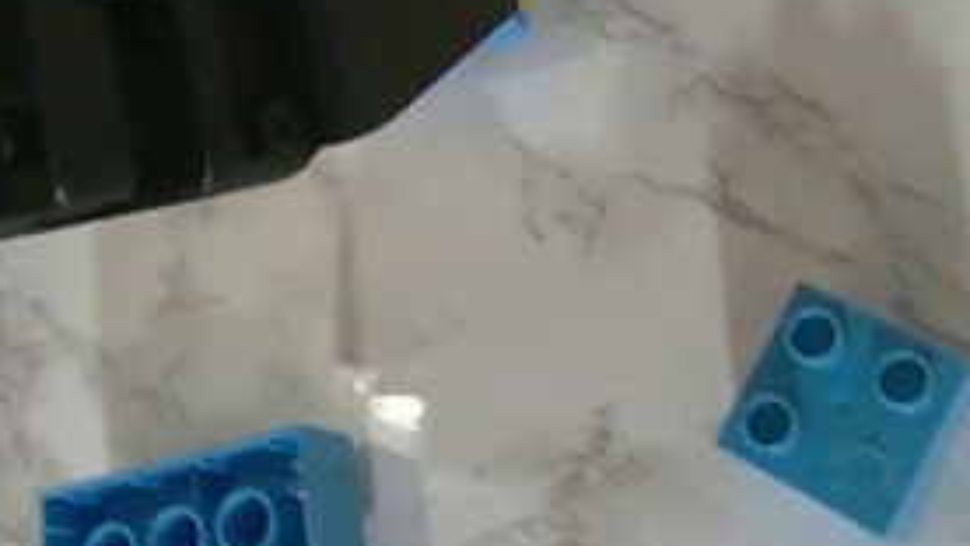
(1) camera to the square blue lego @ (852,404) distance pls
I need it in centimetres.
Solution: 22.2
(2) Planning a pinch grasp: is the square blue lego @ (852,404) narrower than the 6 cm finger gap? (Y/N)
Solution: Y
